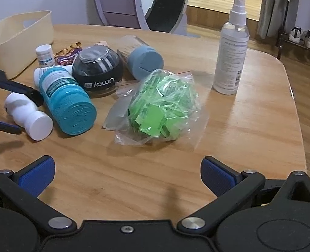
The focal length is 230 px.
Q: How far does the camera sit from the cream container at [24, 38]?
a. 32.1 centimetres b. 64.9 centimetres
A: a
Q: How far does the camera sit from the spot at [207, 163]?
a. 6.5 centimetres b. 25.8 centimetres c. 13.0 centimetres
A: c
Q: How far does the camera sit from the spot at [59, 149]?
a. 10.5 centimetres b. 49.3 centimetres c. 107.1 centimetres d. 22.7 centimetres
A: d
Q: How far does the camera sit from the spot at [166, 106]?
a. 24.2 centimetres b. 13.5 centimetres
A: a
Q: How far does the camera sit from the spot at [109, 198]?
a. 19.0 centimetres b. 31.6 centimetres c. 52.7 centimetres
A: a
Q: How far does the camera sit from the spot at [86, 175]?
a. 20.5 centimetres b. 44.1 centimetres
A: a
